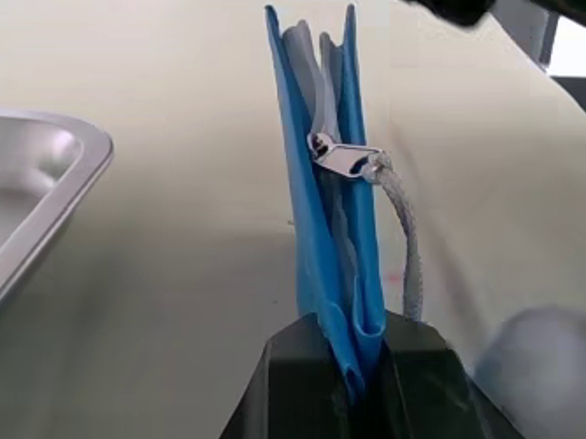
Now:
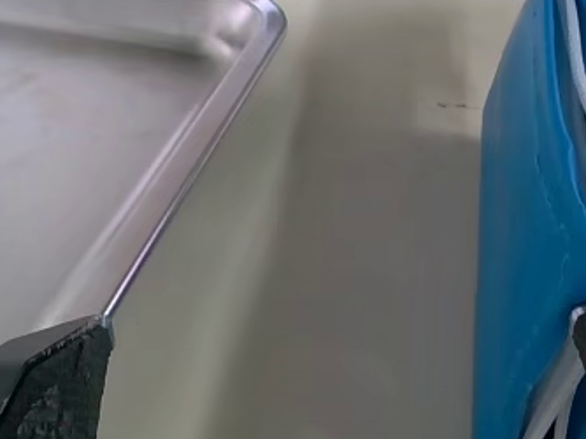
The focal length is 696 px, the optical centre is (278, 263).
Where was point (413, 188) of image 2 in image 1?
[258, 320]
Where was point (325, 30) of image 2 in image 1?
[166, 155]
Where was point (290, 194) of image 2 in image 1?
[112, 342]
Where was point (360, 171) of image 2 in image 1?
[197, 306]
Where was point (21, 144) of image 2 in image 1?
out of view
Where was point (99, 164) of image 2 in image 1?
out of view
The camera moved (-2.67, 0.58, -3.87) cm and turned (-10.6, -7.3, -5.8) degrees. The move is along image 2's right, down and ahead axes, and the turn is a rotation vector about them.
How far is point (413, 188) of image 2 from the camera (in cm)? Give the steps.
In image 1: (258, 320)
Lens distortion: small
Without the rotation = (258, 320) rotated by (10.6, 7.3, 5.8) degrees = (348, 193)
Shift in x = 348 - 413 = -65 px
Pixels from centre = 348 - 278 = 70 px
Depth = (focal length · move right - pixels from centre · move ahead) / shift = (696 · (-2.67) - 70 · (-3.87)) / (-65) = (-1858.32 - (-270.9)) / (-65) = -1587.42 / (-65) = 24.4 cm
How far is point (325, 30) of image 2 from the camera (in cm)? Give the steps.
In image 1: (166, 155)
Lens distortion: small
Without the rotation = (166, 155) rotated by (10.6, 7.3, 5.8) degrees = (271, 13)
Shift in x = 271 - 325 = -54 px
Pixels from centre = 271 - 278 = -7 px
Depth = (focal length · move right - pixels from centre · move ahead) / shift = (696 · (-2.67) - (-7) · (-3.87)) / (-54) = (-1858.32 - 27.09) / (-54) = -1885.41 / (-54) = 34.9 cm
